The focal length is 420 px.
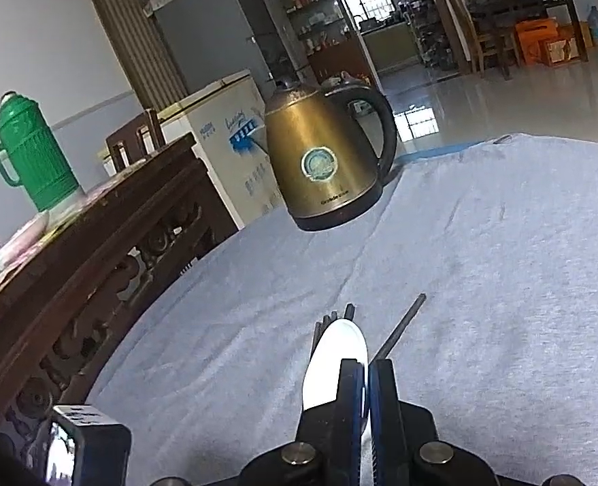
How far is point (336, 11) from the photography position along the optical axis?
423.2cm

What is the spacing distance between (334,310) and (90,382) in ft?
1.413

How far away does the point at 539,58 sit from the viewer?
335.5 centimetres

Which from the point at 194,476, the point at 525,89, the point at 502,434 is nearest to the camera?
the point at 502,434

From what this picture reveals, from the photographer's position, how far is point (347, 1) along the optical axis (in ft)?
13.817

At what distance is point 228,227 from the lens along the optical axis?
1.121 metres

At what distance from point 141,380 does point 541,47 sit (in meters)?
4.309

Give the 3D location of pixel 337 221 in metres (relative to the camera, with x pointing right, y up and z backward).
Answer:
(0.060, 0.033, -0.650)

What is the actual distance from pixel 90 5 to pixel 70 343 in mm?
2529

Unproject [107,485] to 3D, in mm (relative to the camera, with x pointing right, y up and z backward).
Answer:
(-104, -121, -173)

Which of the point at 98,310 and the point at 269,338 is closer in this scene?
the point at 269,338

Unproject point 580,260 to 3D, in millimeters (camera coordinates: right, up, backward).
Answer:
(273, -15, -342)

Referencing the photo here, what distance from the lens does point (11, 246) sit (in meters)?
0.697

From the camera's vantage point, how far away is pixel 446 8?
3.837 metres

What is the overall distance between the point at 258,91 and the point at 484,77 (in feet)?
7.957

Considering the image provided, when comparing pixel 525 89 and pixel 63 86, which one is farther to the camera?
pixel 525 89

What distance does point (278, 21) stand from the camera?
11.818 ft

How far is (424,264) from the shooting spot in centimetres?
46.1

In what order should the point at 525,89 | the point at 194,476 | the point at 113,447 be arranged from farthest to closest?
the point at 525,89 > the point at 194,476 > the point at 113,447

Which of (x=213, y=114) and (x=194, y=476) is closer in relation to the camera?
(x=194, y=476)

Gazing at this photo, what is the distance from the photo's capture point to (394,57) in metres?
4.656

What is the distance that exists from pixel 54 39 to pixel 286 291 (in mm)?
2249

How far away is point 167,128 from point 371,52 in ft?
12.393
